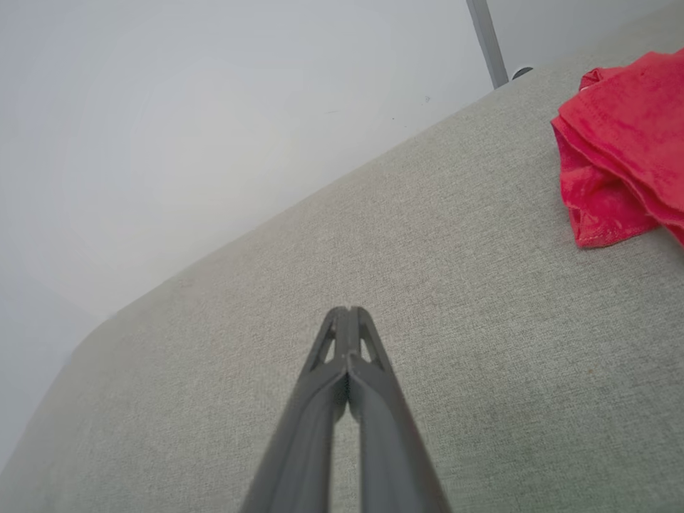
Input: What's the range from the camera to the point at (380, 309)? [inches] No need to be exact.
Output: Close to 10 in.
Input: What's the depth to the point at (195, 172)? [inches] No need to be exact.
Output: It's 25 in away.
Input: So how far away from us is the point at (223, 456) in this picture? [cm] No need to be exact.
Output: It's about 25 cm away.
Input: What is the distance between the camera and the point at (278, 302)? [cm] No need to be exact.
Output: Roughly 32 cm from the viewpoint.
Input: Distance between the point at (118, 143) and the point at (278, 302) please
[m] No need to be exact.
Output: It's about 0.46 m.
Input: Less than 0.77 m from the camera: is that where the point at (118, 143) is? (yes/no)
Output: Yes.
